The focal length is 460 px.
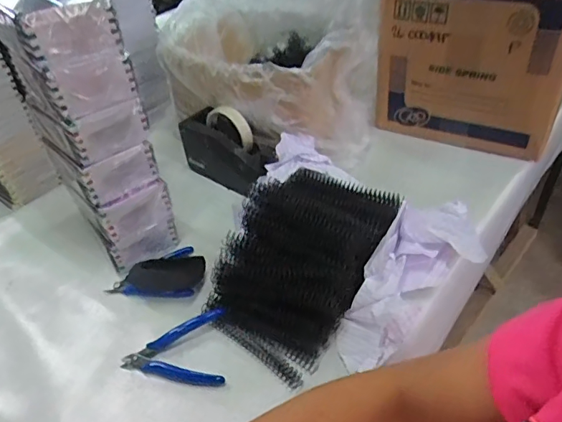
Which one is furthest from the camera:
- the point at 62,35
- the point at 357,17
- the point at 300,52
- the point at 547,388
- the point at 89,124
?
the point at 300,52

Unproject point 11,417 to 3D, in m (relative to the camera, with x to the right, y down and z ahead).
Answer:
(-0.287, 0.219, 0.490)

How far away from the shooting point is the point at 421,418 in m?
0.365

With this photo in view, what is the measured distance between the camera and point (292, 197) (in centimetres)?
59.0

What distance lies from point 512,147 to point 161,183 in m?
0.520

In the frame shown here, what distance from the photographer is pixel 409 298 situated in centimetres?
54.3

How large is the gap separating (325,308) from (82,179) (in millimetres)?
317

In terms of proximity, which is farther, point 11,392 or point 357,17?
point 357,17

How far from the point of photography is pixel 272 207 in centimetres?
56.6

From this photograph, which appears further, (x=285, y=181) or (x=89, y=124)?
(x=285, y=181)

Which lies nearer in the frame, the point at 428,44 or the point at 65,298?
the point at 65,298

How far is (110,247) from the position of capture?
60.0 centimetres

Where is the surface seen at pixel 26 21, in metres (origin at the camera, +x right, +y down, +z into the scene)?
(-0.238, -0.177, 0.431)

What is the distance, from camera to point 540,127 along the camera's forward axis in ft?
2.226

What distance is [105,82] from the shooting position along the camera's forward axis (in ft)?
1.659

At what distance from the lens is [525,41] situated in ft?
1.999

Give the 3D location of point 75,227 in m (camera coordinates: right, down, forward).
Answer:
(-0.311, 0.025, 0.697)

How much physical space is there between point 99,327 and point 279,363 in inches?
9.14

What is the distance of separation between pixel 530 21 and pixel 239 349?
1.797 ft

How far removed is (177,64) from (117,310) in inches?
15.56

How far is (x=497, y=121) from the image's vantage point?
2.292ft

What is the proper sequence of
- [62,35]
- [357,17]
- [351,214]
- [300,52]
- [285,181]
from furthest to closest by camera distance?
1. [300,52]
2. [357,17]
3. [285,181]
4. [351,214]
5. [62,35]

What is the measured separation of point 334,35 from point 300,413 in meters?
0.536
